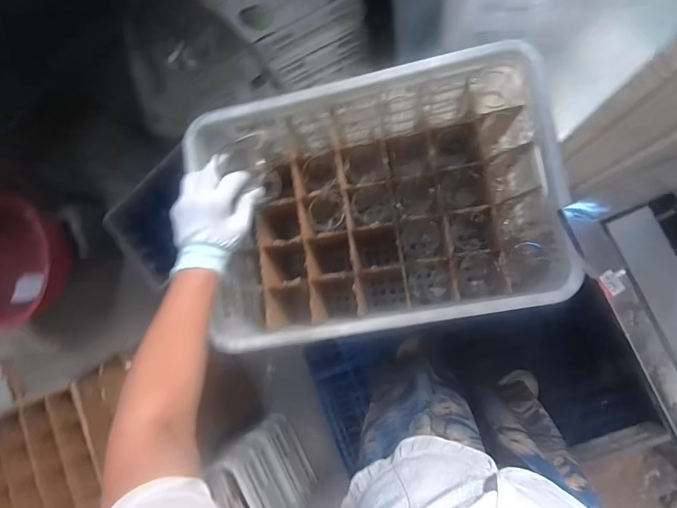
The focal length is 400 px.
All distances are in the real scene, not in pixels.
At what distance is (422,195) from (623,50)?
151.9 cm

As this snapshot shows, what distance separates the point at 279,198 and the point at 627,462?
1291mm

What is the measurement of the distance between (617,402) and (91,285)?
82.32 inches

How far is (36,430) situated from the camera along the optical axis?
916 mm

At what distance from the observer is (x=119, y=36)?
1802mm

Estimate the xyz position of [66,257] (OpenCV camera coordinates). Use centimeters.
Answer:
(-110.8, 1.6, 163.9)

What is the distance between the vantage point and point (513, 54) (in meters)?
0.667

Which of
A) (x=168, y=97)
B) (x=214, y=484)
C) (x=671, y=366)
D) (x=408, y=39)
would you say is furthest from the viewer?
(x=168, y=97)

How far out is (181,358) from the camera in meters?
0.432

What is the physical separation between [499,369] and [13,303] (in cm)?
257.0

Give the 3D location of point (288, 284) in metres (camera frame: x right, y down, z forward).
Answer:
(-0.094, 0.057, 0.750)

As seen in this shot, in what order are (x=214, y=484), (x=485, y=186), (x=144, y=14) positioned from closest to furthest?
(x=485, y=186)
(x=214, y=484)
(x=144, y=14)

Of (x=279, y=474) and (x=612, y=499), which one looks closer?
(x=612, y=499)

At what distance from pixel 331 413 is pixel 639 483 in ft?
3.102

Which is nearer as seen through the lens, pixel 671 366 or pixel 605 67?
pixel 671 366

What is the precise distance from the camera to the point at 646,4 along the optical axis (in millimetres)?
1532

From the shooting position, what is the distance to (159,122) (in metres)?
1.588

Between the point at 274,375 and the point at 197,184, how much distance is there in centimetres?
134.1

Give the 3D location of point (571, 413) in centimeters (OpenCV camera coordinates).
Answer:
(78.1, 53.3, 132.8)

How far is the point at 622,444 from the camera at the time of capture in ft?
3.988

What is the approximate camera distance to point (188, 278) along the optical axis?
0.477 m

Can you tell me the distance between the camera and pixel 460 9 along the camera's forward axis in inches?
52.59

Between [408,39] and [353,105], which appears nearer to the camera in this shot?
[353,105]
